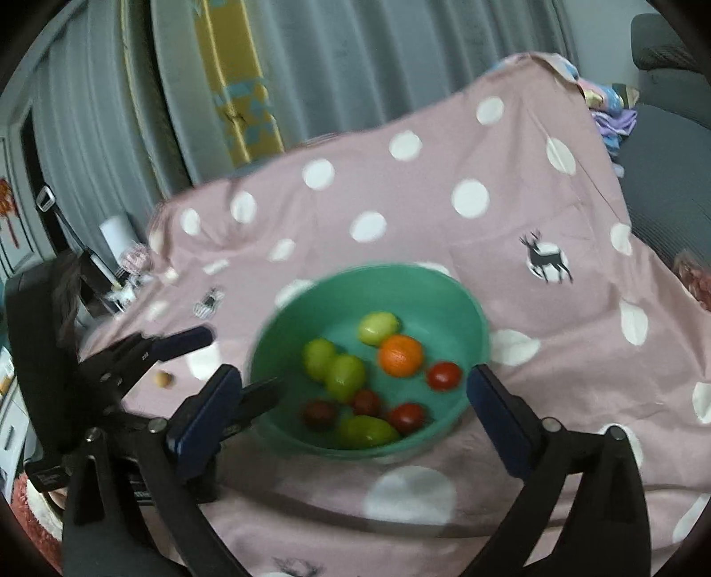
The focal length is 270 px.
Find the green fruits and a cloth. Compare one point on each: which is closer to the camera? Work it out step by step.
Green fruits: at (377, 328), depth ≈ 28.7 cm
Cloth: at (489, 186), depth ≈ 40.9 cm
Depths: 28.7 < 40.9
Answer: green fruits
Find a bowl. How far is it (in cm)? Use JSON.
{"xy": [288, 324], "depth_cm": 27.7}
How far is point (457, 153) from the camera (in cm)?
44.3
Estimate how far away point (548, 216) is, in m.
0.34
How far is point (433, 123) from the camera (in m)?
0.47
